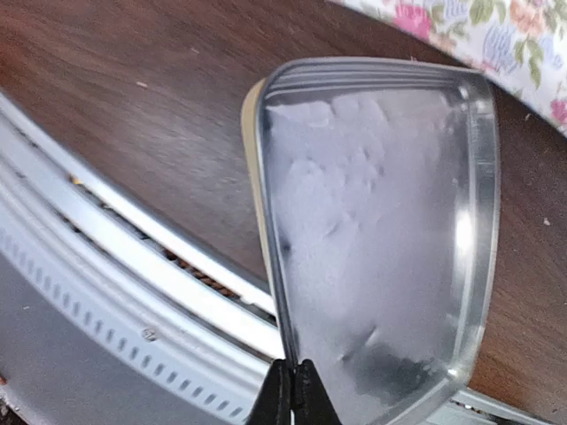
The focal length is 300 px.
How far are the point at x=205, y=11 and the point at x=175, y=251 from each other?
[a] 2.7 inches
[b] 5.0 inches
[c] 9.5 inches
[d] 17.9 inches
b

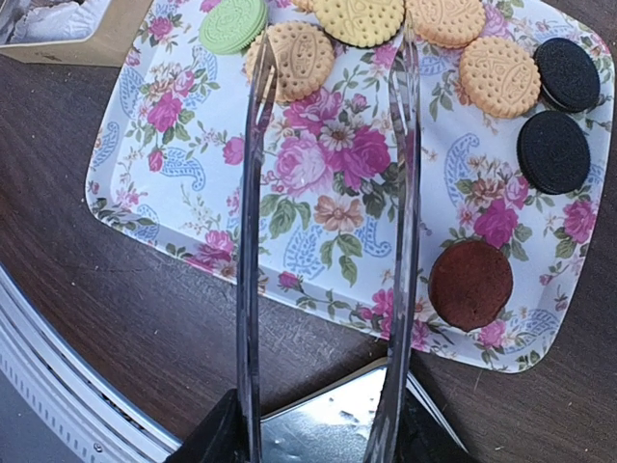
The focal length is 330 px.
How far are the point at x=570, y=133 and the point at x=506, y=239 from each other?
[a] 0.9 inches
[b] 2.8 inches
[c] 1.9 inches
[d] 1.4 inches
b

